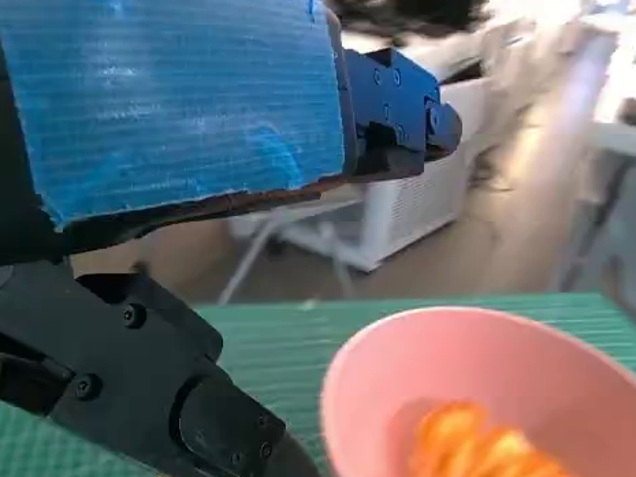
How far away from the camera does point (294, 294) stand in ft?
5.140

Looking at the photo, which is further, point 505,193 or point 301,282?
point 505,193

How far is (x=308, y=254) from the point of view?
1778 millimetres

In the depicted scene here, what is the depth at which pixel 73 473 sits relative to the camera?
31.4 cm

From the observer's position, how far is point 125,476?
12.42 inches

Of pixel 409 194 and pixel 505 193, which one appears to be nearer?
pixel 409 194

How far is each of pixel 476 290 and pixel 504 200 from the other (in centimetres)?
83.2

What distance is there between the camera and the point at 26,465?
31.6 centimetres

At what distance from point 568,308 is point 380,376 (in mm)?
303

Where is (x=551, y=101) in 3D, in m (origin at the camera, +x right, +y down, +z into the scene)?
(1.549, -0.905, 3.512)

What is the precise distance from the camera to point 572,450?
1.006ft

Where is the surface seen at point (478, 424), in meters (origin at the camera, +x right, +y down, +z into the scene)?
(0.095, 0.111, 0.309)

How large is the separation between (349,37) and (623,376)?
125.9 centimetres

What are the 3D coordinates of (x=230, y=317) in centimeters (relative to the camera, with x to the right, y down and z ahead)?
(-7.5, 6.9, 46.6)

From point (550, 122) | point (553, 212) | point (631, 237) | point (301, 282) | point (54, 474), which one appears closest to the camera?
point (54, 474)

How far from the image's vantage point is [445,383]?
1.142 feet

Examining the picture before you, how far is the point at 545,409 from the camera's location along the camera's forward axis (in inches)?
12.87

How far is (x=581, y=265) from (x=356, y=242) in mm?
764

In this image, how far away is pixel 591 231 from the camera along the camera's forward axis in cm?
107.8

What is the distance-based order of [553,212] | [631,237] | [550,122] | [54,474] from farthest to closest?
1. [550,122]
2. [553,212]
3. [631,237]
4. [54,474]

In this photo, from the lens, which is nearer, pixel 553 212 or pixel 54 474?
pixel 54 474

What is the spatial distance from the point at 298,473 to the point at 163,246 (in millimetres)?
1654

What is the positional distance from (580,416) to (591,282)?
83.5cm
